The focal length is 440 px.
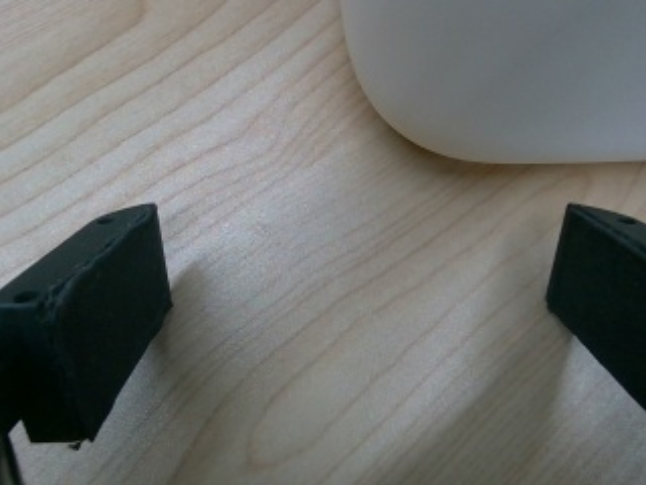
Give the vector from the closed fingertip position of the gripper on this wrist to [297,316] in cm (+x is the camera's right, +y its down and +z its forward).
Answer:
(-1.3, 2.3, 0.0)

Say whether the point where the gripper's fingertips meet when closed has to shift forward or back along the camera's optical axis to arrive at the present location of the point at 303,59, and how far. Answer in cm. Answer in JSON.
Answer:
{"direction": "forward", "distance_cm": 2.4}

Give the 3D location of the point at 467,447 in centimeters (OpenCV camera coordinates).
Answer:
(3.3, 4.7, 10.0)

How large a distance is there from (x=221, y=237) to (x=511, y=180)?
8.2cm

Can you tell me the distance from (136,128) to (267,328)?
66 millimetres

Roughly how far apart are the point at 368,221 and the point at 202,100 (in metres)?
0.059

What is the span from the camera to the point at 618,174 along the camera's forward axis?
0.414 feet

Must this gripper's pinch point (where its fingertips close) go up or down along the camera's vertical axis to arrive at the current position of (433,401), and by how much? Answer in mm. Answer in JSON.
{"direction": "down", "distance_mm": 42}

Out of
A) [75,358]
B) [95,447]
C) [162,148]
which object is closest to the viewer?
[75,358]

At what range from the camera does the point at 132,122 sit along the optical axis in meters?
0.122

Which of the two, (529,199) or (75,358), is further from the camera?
(529,199)

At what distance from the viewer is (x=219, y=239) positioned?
113mm

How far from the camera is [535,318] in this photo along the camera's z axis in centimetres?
11.1

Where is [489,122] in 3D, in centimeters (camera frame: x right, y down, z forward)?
(3.6, -2.6, 9.4)

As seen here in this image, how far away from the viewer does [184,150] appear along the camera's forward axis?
0.120 metres

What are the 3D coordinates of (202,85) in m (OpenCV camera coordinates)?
(-0.035, -0.045, 0.127)

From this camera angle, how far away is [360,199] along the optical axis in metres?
0.118

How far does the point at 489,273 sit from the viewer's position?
0.372ft

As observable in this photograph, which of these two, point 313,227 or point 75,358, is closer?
point 75,358

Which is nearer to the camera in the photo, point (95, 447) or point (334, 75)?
point (95, 447)

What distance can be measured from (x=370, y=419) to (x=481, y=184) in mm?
69

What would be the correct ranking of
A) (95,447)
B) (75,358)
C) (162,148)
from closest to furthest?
1. (75,358)
2. (95,447)
3. (162,148)

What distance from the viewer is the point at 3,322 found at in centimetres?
5.7

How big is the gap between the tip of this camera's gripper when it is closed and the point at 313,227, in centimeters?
1.2

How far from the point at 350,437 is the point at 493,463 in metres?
0.034

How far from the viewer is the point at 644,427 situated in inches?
4.06

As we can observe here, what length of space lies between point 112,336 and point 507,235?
0.319ft
